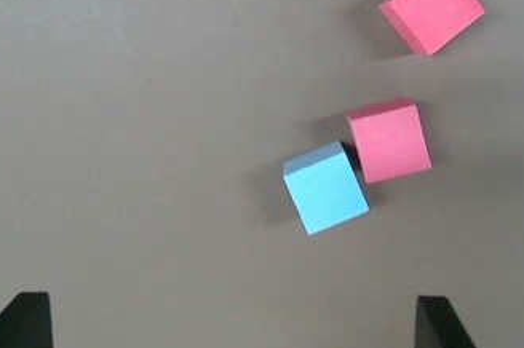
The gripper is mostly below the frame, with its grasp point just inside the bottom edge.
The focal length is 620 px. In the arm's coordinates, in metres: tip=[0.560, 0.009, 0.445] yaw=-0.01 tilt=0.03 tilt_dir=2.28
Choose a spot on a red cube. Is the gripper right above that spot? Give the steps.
Red cube: pixel (390, 141)
Going straight down, the gripper lands at: (271, 130)
Gap right in the image: about 0.107 m
Gap up in the image: about -0.004 m
Image right, in the arm's axes = (cos(yaw), sin(yaw)) = (cos(-0.01), sin(-0.01)) = (1.000, -0.010)
Image up, in the arm's axes = (-sin(yaw), cos(yaw)) = (0.010, 1.000)
Move = gap right * image right + gap up * image up = 0.107 * (1.000, -0.010) + (-0.004) * (0.010, 1.000) = (0.107, -0.005) m
Goal = tip + move = (0.560, 0.009) + (0.107, -0.005) = (0.667, 0.004) m
Distance to move = sqrt(0.107^2 + (-0.005)^2) = 0.107 m
Lined up (within 0.02 m)? 0.107 >= 0.02, so no
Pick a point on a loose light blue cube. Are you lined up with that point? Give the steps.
Loose light blue cube: pixel (326, 189)
Going straight down, the gripper lands at: (271, 130)
Gap right in the image: about 0.049 m
Gap up in the image: about -0.047 m
Image right, in the arm's axes = (cos(yaw), sin(yaw)) = (cos(-0.01), sin(-0.01)) = (1.000, -0.010)
Image up, in the arm's axes = (-sin(yaw), cos(yaw)) = (0.010, 1.000)
Move = gap right * image right + gap up * image up = 0.049 * (1.000, -0.010) + (-0.047) * (0.010, 1.000) = (0.049, -0.047) m
Goal = tip + move = (0.560, 0.009) + (0.049, -0.047) = (0.609, -0.038) m
Distance to move = sqrt(0.049^2 + (-0.047)^2) = 0.068 m
Lined up (within 0.02 m)? 0.068 >= 0.02, so no
